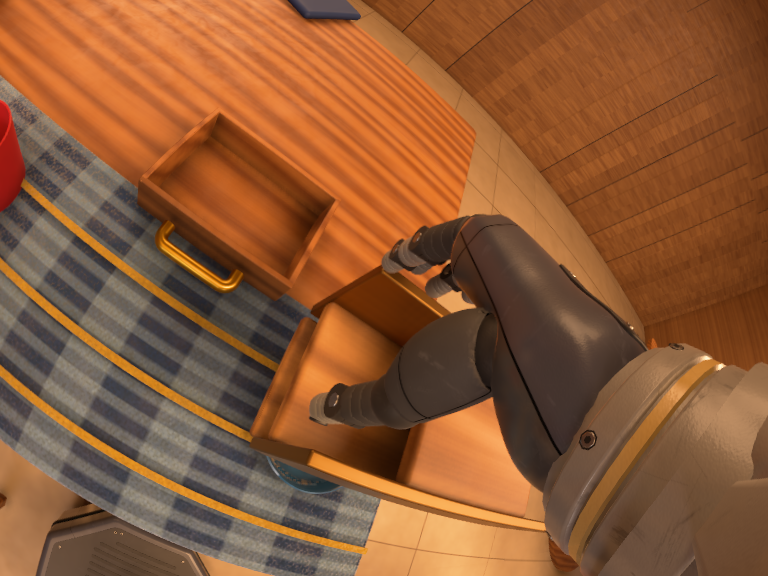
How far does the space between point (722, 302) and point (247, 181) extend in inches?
238.08

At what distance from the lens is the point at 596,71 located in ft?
7.668

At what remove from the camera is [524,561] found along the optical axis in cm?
159.5

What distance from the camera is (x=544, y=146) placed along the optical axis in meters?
3.140

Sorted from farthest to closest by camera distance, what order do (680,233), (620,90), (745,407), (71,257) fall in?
(680,233)
(620,90)
(71,257)
(745,407)

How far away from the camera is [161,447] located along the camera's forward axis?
0.300 m

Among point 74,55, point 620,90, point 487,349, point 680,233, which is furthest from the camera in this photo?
point 680,233

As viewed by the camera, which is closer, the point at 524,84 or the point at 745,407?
the point at 745,407

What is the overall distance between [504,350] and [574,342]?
0.019m

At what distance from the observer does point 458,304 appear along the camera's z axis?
6.136ft

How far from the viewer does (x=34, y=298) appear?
249mm

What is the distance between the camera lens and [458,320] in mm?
102

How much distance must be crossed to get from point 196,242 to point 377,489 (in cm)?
34.1

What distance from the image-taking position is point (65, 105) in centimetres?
31.5

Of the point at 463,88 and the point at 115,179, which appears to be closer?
the point at 115,179

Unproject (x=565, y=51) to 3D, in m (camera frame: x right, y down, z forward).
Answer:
(1.549, -2.018, 2.315)

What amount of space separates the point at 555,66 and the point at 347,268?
3121 mm

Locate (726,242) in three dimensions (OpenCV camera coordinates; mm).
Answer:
(4221, -561, 2951)

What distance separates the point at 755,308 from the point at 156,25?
6230 millimetres

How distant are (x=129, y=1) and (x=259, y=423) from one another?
30.63 inches

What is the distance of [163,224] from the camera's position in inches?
13.41

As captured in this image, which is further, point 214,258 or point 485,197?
point 485,197

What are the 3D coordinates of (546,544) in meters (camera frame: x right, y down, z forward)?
(1.065, 1.682, 1.756)
